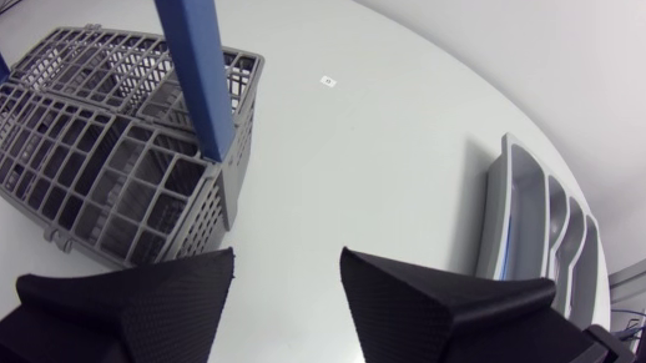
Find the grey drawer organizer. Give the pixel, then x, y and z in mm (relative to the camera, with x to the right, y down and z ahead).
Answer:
(526, 235), at (263, 67, 290)

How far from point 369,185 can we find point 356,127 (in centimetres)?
7.2

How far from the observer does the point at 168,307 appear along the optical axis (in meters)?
0.06

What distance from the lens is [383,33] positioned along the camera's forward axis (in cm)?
43.9

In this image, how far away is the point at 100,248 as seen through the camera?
0.09 metres

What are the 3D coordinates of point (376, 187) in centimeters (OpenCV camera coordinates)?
(5.4, 0.6, 28.7)

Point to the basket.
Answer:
[116,159]

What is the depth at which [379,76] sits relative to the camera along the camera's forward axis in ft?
1.22

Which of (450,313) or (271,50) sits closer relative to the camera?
(450,313)

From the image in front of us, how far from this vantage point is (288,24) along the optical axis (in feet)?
1.26

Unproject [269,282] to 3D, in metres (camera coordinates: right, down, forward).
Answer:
(-0.042, 0.083, 0.219)

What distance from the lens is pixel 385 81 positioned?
37.2cm

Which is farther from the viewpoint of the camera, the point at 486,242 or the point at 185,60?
the point at 486,242

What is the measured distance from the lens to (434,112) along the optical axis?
0.37m

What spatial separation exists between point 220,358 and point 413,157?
0.932 feet

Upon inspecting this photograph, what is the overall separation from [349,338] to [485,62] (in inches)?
20.96

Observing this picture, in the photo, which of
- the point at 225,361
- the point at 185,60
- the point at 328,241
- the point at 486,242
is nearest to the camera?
the point at 185,60

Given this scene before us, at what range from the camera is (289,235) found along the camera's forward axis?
24.2cm

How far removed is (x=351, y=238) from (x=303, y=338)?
3.87 inches
